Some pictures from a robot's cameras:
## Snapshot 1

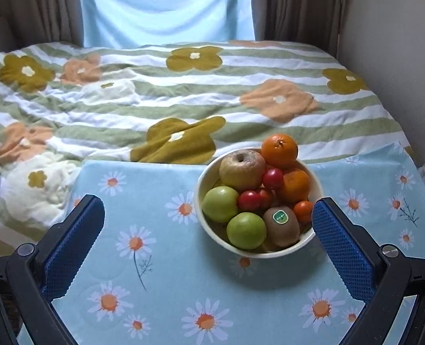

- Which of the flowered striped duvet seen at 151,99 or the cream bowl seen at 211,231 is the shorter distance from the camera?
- The cream bowl is nearer.
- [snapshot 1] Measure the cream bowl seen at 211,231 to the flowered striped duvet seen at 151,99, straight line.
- ~71.2 centimeters
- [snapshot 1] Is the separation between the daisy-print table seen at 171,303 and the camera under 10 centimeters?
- No
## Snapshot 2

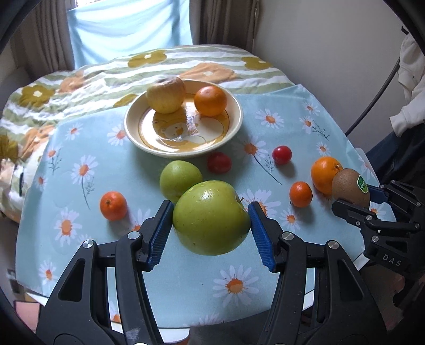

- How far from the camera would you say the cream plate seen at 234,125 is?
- The cream plate seen at 234,125 sits about 25.5 centimeters away.
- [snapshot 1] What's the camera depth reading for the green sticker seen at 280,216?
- The camera is 33.1 centimeters from the green sticker seen at 280,216.
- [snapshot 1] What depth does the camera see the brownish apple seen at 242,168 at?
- Somewhere near 35.5 centimeters.
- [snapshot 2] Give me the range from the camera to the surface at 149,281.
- Approximately 14.4 centimeters.
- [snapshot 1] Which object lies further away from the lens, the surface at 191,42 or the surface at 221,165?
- The more distant is the surface at 191,42.
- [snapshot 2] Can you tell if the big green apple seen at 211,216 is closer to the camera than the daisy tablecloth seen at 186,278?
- Yes
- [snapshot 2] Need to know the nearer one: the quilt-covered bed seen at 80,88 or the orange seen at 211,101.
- The orange, by the look of it.
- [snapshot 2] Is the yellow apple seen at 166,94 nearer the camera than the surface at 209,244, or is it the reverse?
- The surface at 209,244 is nearer.
